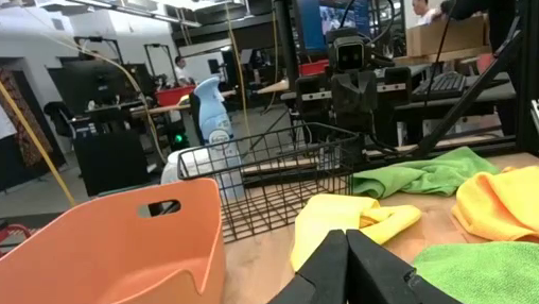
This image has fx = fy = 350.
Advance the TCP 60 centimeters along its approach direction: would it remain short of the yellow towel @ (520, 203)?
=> No
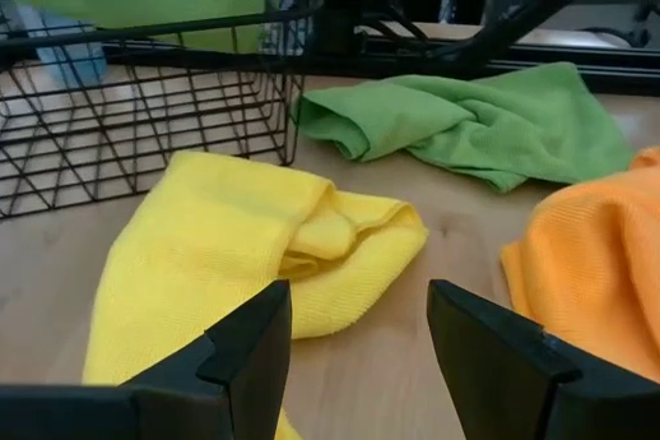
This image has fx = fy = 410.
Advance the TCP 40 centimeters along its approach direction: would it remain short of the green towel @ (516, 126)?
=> No
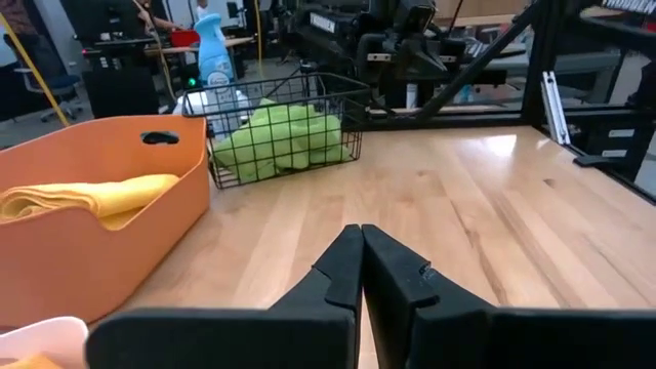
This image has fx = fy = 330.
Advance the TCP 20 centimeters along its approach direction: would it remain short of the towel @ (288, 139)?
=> Yes
